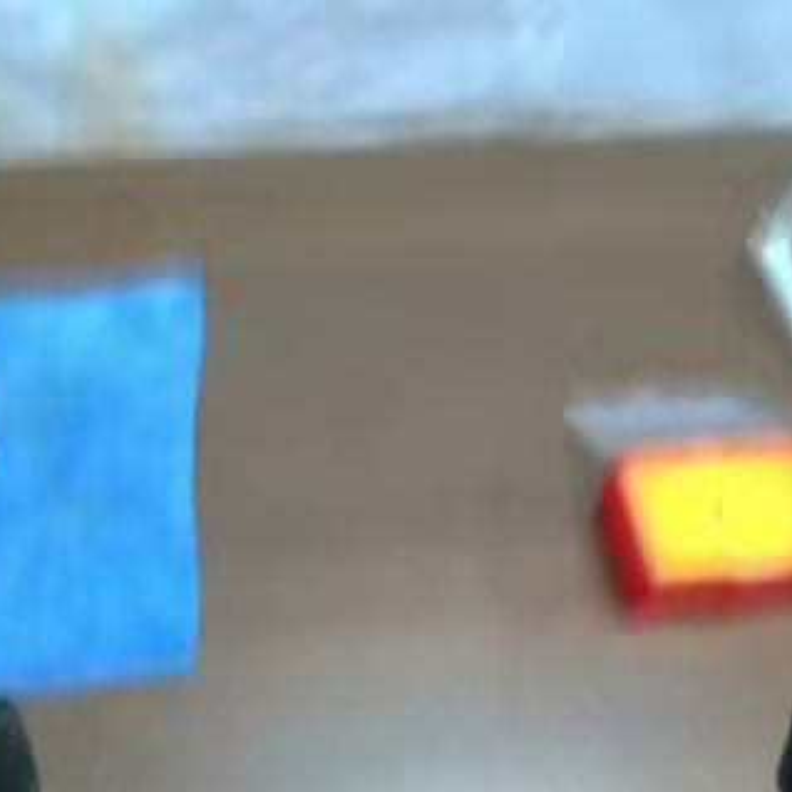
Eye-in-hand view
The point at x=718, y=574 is 5.7 centimetres above the table.
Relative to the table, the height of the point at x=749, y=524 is 5.7 centimetres.
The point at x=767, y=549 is 5.8 centimetres above the table.
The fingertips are 34.2 centimetres off the table.
